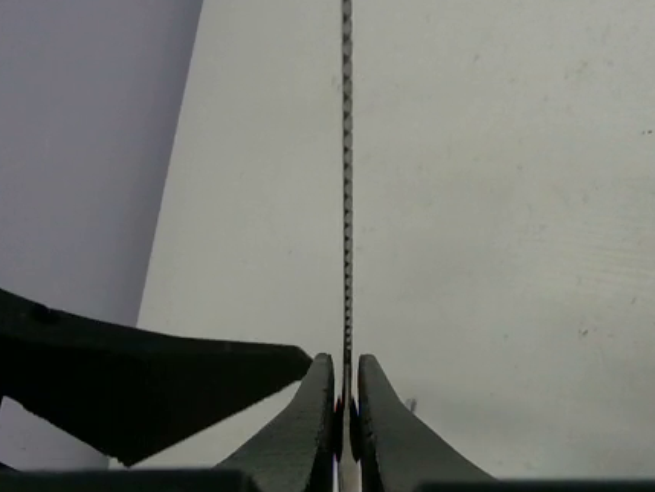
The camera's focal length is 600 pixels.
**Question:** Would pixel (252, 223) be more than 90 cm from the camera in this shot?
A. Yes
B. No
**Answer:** B.

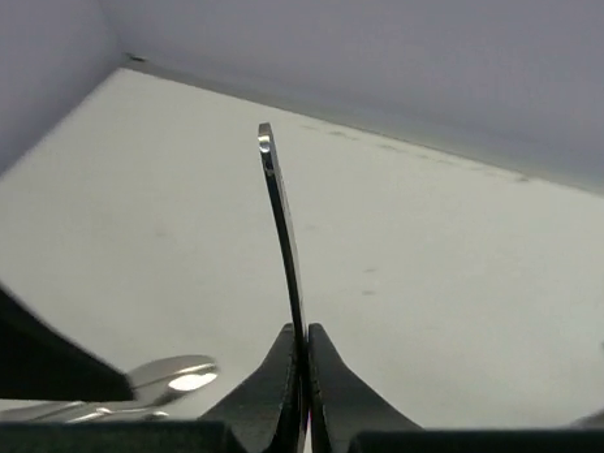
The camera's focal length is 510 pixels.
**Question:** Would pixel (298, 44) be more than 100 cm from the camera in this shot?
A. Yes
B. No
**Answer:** B.

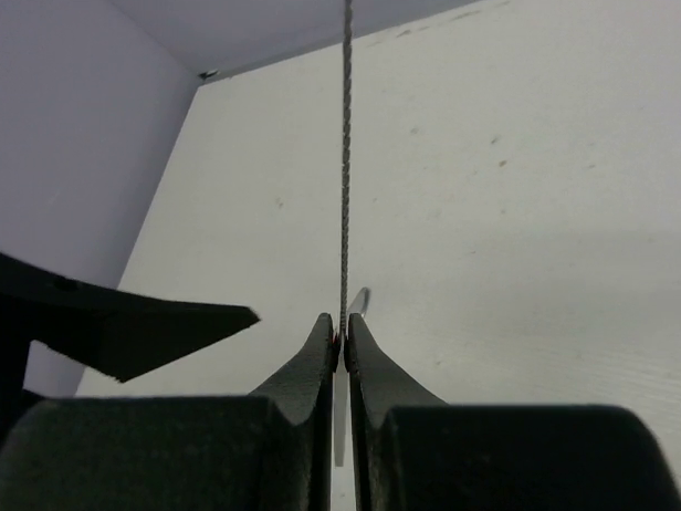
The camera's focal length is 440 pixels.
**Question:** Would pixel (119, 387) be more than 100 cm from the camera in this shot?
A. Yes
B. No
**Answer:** B.

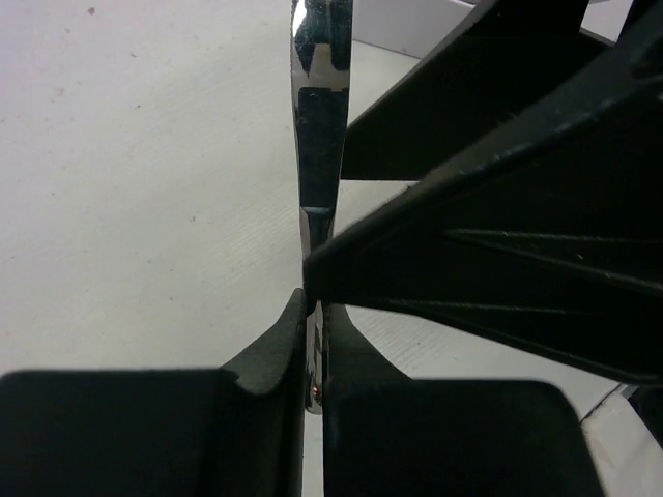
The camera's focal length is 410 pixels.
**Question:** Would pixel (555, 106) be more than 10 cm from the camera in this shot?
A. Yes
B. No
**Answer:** B.

